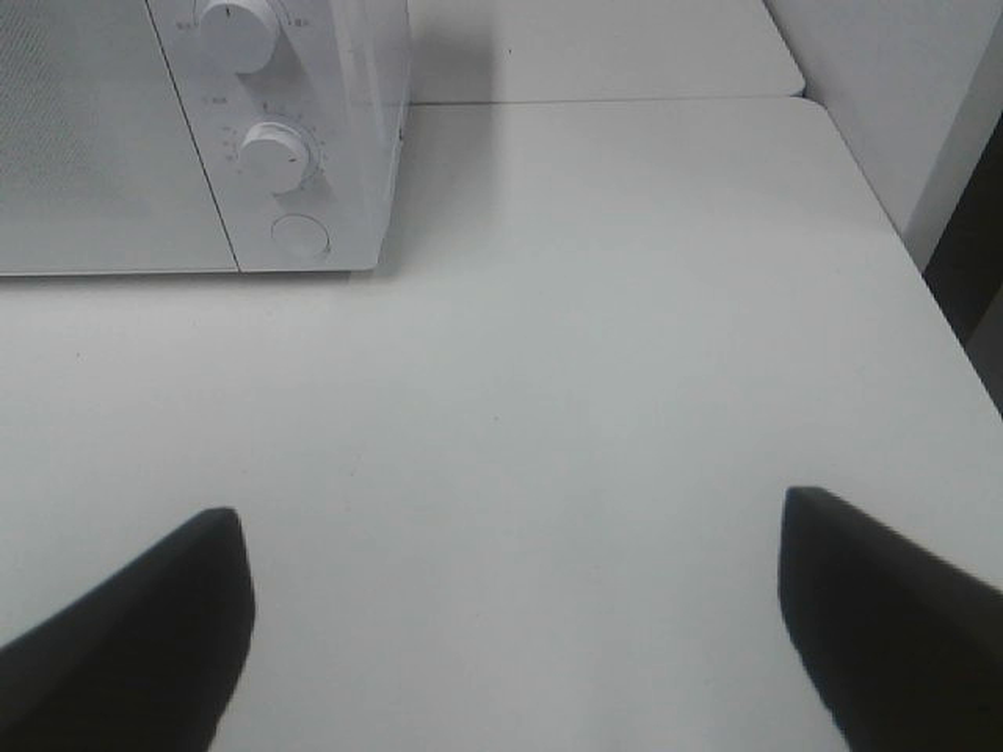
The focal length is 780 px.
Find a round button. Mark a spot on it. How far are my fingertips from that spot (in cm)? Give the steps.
Where the fingertips would meet: pixel (503, 551), depth ≈ 12.0 cm
Round button: pixel (298, 234), depth ≈ 50.2 cm
Forward = object depth - fingertip depth = 50.2 - 12.0 = 38.2 cm
Right of the fingertips ≈ -13.0 cm
Down from the fingertips ≈ -10.4 cm
Distance = sqrt(forward^2 + right^2 + down^2) = sqrt(38.2^2 + (-13.0)^2 + (-10.4)^2) = 41.7 cm
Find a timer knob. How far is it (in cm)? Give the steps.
Position in the image: (238, 30)
Opposite edges: (199, 36), (278, 36)
Size in pixels = 278 - 199 = 79 px
Real size ≈ 4.0 cm
Distance = focal length * real size / size in pixels = 780 * 4.0 / 79 = 39.5 cm
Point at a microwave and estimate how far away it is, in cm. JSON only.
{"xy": [182, 133], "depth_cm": 45.5}
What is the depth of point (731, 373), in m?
0.489
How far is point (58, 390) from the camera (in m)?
0.461
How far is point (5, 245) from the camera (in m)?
0.512
